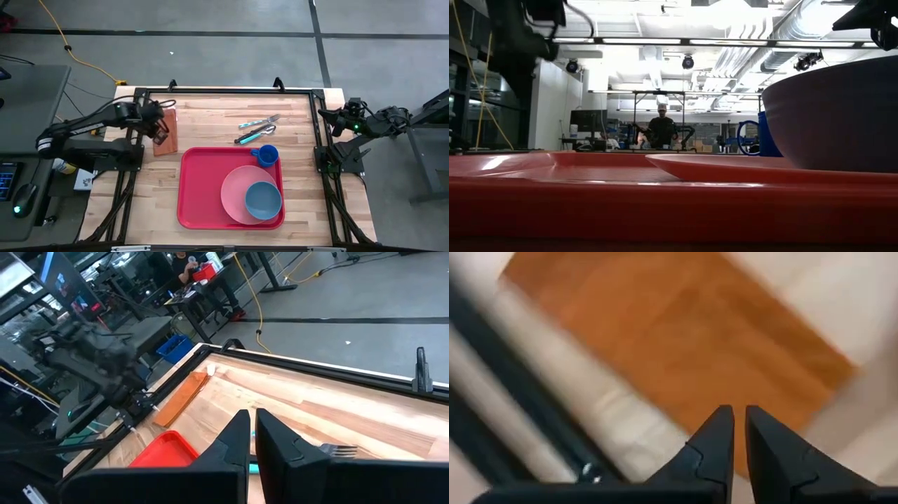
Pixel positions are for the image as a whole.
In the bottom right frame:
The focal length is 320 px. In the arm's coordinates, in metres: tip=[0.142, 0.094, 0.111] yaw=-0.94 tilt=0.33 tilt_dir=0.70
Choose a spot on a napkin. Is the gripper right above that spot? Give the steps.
Napkin: at (672, 316)
Going straight down, the gripper lands at: (733, 390)
Offset right in the picture ≈ -0.041 m
Offset up in the picture ≈ 0.052 m
Picture right, in the arm's axes = (cos(yaw), sin(yaw)) = (cos(-0.94), sin(-0.94)) = (0.590, -0.808)
Picture up, in the arm's axes = (-sin(yaw), cos(yaw)) = (0.808, 0.590)
Move = offset right × picture right + offset up × picture up = -0.041 × (0.590, -0.808) + 0.052 × (0.808, 0.590) = (0.018, 0.064) m
Target = tip + move = (0.142, 0.094) + (0.018, 0.064) = (0.160, 0.158) m
Distance to move = √(0.018² + 0.064²) = 0.066 m
Lined up (within 0.02 m)? 0.066 ≥ 0.02, so no
